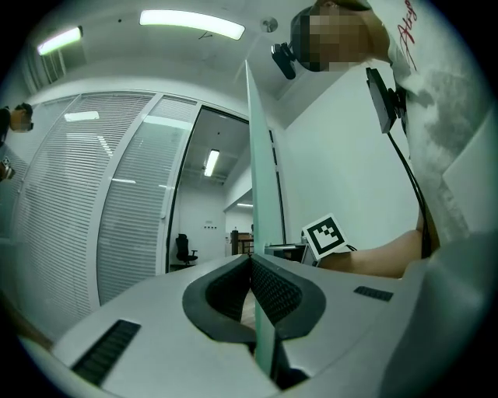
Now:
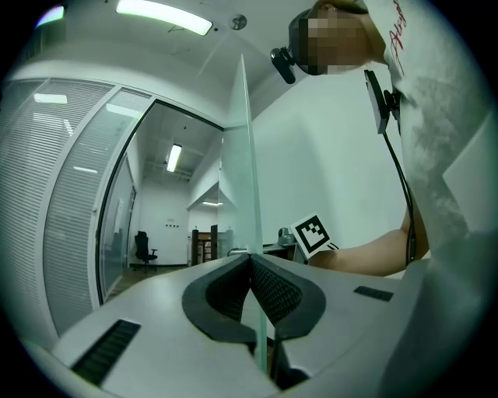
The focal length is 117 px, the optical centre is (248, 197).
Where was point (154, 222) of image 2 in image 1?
[193, 225]
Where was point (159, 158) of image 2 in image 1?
[196, 165]
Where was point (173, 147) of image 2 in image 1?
[211, 152]
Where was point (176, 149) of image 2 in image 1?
[214, 154]
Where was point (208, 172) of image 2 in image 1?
[244, 174]
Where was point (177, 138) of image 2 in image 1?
[213, 144]
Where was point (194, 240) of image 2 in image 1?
[235, 241]
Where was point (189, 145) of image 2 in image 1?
[224, 150]
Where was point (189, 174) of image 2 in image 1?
[223, 177]
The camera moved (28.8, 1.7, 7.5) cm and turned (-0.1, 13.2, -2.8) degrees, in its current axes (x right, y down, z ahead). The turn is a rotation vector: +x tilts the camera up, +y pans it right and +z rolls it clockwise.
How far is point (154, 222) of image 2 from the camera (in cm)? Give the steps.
Same point in image 1: (193, 225)
Lens distortion: too large to triangulate
Depth: about 308.3 cm
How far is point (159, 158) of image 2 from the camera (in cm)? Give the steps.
Same point in image 1: (196, 165)
Lens distortion: too large to triangulate
Depth: about 311.1 cm
